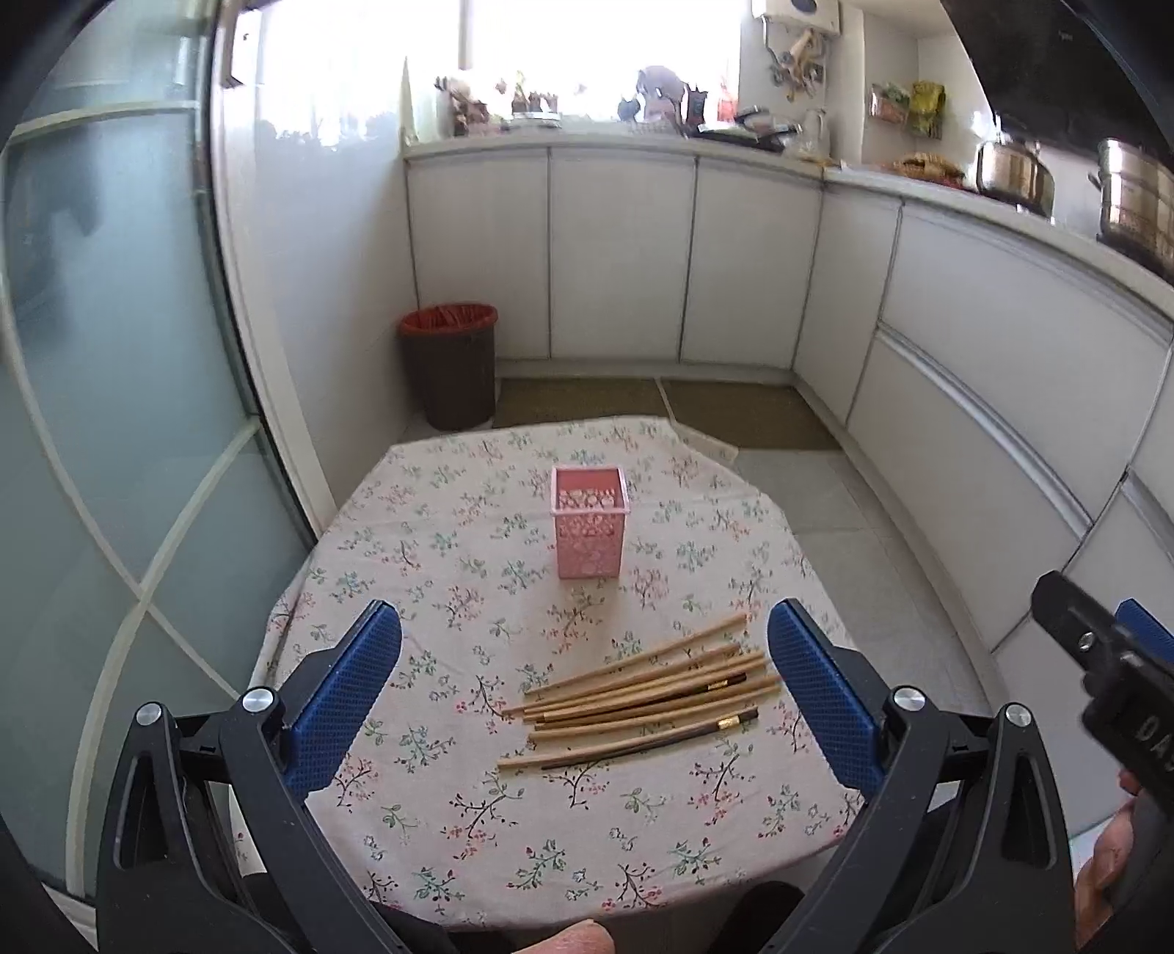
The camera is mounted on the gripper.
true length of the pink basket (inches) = 4.7
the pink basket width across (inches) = 2.7
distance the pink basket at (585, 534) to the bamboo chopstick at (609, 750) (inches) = 8.2
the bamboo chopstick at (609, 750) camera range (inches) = 13.1
